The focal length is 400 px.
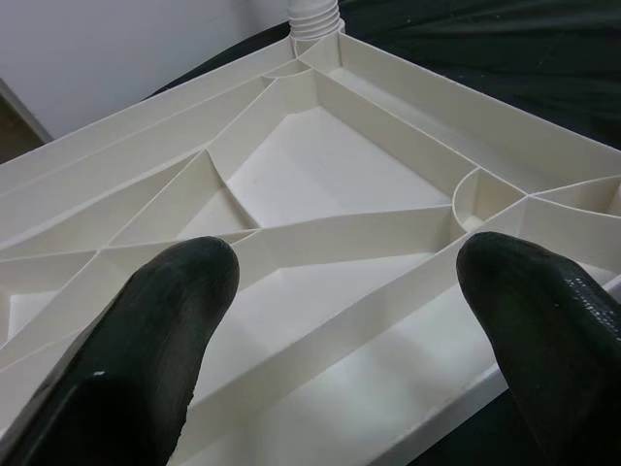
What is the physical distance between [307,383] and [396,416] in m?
0.04

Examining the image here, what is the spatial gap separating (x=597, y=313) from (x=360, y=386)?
9.5 centimetres

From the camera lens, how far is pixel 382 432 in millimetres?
126

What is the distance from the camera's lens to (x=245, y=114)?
0.27 meters

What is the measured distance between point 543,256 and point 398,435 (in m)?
0.07

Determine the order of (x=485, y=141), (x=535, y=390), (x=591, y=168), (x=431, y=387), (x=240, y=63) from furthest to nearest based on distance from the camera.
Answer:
(x=240, y=63), (x=485, y=141), (x=591, y=168), (x=431, y=387), (x=535, y=390)

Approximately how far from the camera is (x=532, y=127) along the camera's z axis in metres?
0.19

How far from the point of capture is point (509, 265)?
0.262 feet

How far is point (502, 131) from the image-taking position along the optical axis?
0.21m

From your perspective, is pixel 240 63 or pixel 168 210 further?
pixel 240 63

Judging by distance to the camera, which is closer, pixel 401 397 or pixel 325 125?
pixel 401 397

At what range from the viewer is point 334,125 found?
272 millimetres

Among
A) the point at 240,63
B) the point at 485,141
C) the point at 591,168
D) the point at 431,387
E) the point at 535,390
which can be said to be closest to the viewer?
the point at 535,390

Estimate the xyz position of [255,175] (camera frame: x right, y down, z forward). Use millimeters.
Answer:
(-37, -37, 253)

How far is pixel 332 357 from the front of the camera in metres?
0.15

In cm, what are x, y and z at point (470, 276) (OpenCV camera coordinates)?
(3.8, 1.1, 9.6)

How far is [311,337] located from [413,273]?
0.146 ft

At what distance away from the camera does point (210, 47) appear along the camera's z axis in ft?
1.05

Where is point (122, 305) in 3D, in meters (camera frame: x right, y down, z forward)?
(-0.032, 0.012, 0.066)

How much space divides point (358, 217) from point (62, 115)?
0.24 meters

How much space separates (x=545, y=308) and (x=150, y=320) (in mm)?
65

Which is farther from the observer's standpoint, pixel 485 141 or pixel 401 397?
pixel 485 141

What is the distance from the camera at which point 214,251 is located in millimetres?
88
